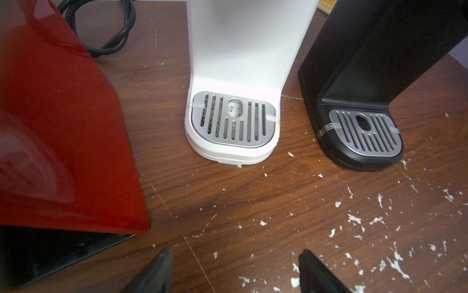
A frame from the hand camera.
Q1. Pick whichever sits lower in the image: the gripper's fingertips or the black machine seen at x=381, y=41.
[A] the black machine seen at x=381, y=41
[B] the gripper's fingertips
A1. B

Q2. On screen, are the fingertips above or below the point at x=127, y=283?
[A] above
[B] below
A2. A

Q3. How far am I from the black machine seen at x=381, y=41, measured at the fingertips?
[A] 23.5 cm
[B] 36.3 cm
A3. A

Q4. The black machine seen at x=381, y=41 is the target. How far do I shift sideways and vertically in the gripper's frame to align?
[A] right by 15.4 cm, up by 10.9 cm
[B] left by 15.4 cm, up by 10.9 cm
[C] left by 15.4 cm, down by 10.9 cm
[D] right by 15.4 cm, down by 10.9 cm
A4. A

